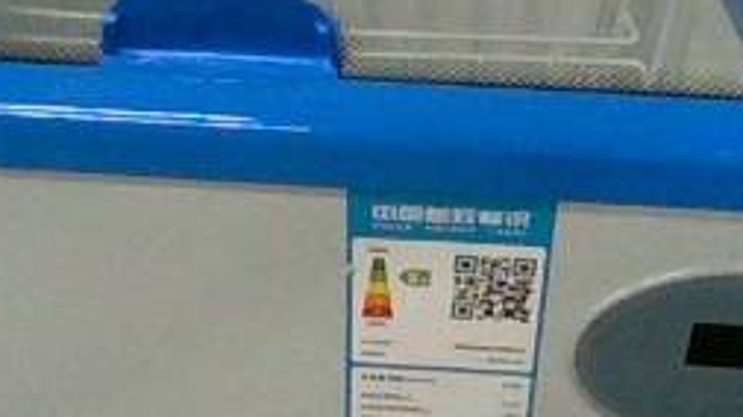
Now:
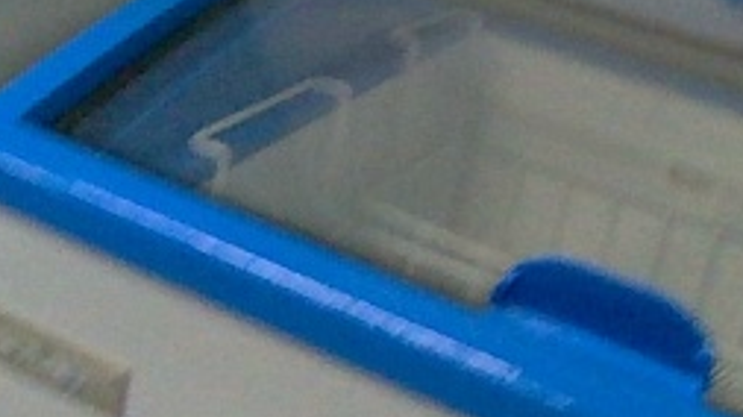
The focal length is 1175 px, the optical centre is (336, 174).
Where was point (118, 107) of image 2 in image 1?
out of view
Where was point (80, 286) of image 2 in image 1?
out of view
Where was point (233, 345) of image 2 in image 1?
out of view
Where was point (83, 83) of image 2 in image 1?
out of view
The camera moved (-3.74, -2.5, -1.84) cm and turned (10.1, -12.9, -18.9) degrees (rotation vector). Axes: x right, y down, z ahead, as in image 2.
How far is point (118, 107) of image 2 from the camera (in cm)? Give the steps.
In image 1: out of view, so can't triangulate
Depth by eye ≈ 51.0 cm
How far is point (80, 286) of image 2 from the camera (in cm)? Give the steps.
In image 1: out of view, so can't triangulate
Depth by eye ≈ 44.7 cm
